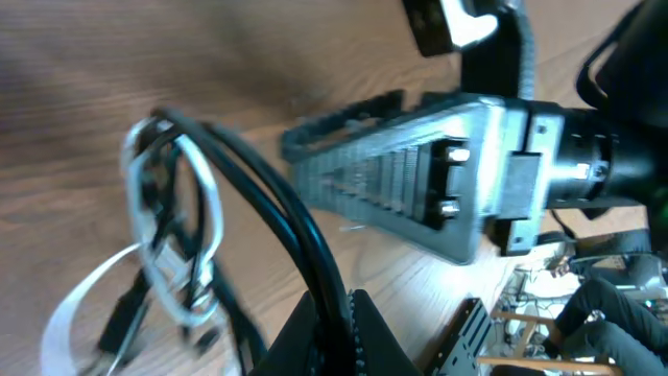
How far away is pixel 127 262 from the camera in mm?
294

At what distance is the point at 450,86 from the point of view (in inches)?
31.52

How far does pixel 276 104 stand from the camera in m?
0.446

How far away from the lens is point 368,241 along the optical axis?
491mm

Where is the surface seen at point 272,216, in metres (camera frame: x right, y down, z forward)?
(-0.015, 0.007, 0.081)

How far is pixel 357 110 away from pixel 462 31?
6.9cm

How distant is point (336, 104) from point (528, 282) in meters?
2.642

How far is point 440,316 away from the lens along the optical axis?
0.551 m

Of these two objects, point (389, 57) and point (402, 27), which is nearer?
point (389, 57)

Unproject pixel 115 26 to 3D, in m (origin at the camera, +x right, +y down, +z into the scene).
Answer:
(-0.224, -0.164, 0.340)

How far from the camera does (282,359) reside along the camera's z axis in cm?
5.9

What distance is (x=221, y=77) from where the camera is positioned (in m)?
0.403

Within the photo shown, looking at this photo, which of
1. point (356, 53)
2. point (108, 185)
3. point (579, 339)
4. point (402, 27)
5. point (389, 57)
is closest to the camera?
point (108, 185)

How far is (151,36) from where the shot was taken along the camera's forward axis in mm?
362

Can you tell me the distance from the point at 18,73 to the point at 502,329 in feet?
7.997

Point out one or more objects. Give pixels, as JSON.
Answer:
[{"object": "black cable", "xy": [295, 210]}]

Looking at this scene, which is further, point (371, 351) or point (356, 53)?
point (356, 53)

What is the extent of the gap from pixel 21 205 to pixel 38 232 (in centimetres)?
2.4
